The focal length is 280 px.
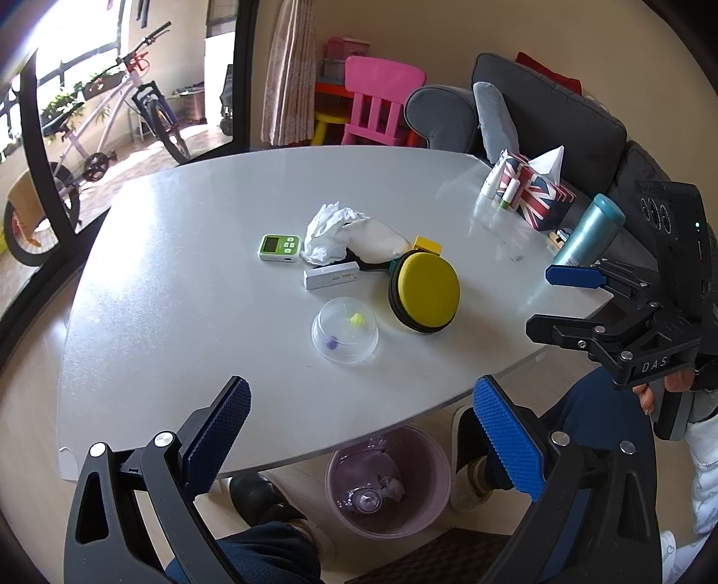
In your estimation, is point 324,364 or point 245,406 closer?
point 245,406

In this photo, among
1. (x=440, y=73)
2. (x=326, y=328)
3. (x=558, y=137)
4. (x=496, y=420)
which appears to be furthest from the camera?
(x=440, y=73)

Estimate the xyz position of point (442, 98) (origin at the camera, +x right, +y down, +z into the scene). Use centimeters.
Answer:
(23.3, -60.5, 61.9)

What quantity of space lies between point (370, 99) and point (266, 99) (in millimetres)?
542

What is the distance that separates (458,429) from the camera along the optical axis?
62.5cm

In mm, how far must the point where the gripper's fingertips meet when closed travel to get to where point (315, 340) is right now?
121

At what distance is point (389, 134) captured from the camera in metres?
1.079

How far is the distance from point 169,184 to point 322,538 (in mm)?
734

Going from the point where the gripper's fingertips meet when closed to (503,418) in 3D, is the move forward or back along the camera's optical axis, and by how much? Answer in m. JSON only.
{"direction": "back", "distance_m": 0.048}

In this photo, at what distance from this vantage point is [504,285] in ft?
1.110

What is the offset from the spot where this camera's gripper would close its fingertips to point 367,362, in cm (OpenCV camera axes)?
(0.4, 1.6, 11.0)

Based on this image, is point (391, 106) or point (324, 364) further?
point (391, 106)

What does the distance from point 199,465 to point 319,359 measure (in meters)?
0.171

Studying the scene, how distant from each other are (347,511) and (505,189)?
0.744 m

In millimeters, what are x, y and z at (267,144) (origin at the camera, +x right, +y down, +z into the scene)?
(-526, -882, 1270)

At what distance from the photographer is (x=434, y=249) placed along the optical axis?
302 millimetres

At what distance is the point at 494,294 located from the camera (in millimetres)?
323

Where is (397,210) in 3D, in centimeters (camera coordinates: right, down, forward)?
(5.2, -14.1, 39.7)

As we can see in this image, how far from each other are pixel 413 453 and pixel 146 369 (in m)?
0.491

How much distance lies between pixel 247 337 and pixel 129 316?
5.80 inches

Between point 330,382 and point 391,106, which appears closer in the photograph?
point 330,382

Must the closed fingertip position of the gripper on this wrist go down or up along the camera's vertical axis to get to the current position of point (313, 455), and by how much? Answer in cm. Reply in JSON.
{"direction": "down", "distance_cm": 8.3}

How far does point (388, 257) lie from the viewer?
0.303 metres

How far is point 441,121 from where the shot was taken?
67.9 cm

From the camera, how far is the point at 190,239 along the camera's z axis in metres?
0.296

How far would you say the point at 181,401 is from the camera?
0.184m

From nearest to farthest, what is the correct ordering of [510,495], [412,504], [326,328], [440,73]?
[326,328], [412,504], [510,495], [440,73]
